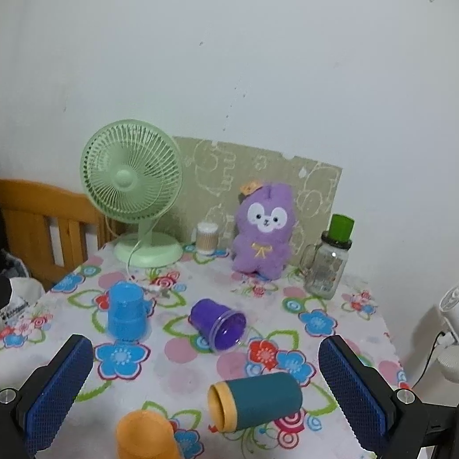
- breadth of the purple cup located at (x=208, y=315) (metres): 0.06
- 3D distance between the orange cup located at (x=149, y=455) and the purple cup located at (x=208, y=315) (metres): 0.25
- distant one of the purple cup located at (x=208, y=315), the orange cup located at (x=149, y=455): purple cup
